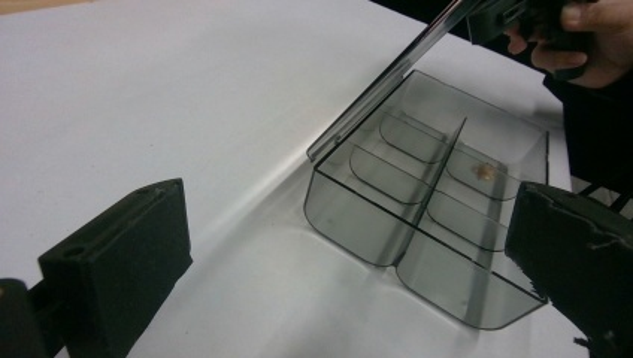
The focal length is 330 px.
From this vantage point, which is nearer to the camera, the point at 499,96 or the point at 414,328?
the point at 414,328

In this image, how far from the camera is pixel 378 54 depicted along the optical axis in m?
0.415

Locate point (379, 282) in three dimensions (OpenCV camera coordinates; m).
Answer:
(0.035, 0.058, 0.181)

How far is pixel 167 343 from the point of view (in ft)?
0.453

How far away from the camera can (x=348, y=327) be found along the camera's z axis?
160 millimetres

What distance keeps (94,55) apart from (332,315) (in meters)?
0.287

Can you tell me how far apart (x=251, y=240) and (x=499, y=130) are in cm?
23.3

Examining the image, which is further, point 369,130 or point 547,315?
point 369,130

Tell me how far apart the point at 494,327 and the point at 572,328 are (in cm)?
6.4

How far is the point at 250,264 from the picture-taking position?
0.172 m

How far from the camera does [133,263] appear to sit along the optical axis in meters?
0.066

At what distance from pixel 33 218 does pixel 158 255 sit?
139 millimetres

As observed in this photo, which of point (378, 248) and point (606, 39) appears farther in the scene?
point (606, 39)

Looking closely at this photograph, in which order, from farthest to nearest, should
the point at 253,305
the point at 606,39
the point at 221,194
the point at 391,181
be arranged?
the point at 606,39 > the point at 391,181 > the point at 221,194 > the point at 253,305

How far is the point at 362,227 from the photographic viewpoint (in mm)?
173

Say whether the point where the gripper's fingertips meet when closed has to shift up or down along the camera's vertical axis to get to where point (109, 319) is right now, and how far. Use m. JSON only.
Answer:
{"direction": "down", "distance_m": 0.019}

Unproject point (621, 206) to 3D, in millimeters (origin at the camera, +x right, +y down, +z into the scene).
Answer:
(842, 75, 888)

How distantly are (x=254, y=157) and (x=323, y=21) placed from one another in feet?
1.011

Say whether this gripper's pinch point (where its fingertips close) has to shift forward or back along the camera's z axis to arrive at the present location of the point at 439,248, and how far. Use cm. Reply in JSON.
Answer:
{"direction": "forward", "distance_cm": 3.8}

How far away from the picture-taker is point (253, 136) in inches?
9.69

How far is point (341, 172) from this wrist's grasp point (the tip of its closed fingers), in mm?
113

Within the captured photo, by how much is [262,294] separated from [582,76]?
1.146 feet

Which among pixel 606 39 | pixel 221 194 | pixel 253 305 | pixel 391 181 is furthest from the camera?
pixel 606 39

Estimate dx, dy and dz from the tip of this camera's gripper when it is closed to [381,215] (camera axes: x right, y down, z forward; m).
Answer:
(0.022, 0.010, 0.046)

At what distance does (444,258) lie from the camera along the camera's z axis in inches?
6.07

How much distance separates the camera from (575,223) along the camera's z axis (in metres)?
0.066

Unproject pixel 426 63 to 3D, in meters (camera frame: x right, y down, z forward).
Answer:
(0.145, -0.154, 0.427)
